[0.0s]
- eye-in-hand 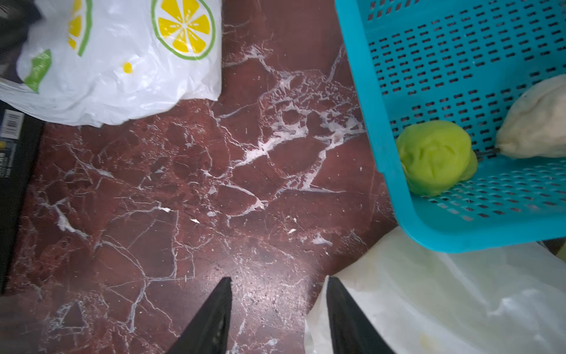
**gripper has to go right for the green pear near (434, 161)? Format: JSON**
{"answer": true}

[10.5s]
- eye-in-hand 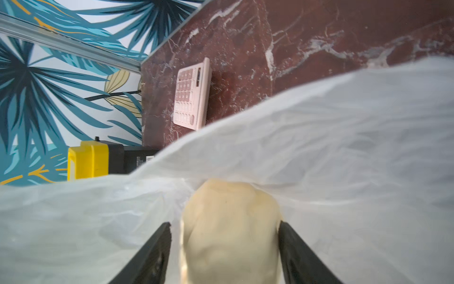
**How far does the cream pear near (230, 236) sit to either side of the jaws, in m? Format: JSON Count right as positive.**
{"right_m": 0.004}

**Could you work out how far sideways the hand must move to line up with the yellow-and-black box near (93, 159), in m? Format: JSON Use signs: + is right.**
{"right_m": -0.258}

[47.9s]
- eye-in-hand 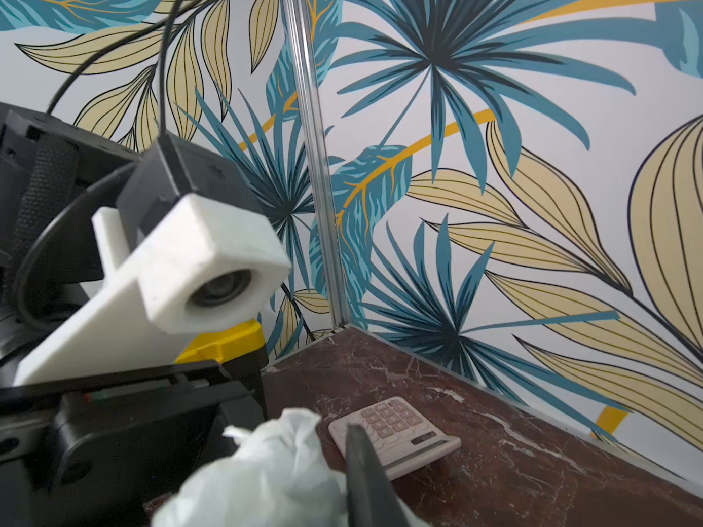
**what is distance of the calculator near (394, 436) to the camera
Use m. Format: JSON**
{"answer_m": 0.428}

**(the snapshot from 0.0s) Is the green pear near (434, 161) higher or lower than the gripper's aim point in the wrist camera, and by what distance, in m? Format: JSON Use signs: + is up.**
{"up_m": 0.017}

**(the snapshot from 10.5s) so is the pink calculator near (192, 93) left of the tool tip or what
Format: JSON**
{"answer": true}

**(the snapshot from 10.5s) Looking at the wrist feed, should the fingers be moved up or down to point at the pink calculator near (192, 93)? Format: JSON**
{"answer": "up"}

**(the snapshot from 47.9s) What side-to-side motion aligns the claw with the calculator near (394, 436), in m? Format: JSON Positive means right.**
{"right_m": 0.098}

